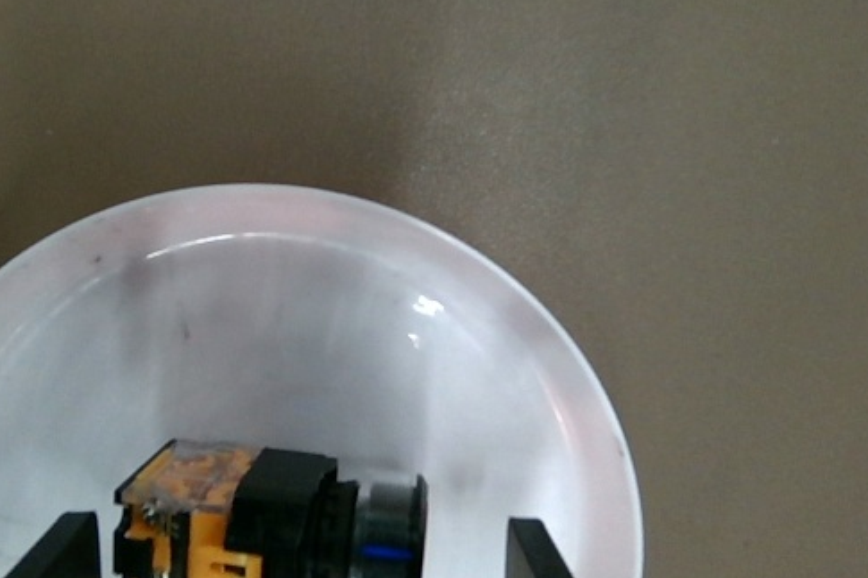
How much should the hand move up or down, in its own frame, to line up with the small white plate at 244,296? For the arm to point straight at the small white plate at 244,296, its up/down shift in the end effector's frame is 55 mm up.
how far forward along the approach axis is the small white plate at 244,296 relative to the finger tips Along the tool axis, the small white plate at 244,296 sits beyond the tool tip by 14 mm.
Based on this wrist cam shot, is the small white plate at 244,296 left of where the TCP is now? yes
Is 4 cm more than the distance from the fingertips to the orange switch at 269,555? yes
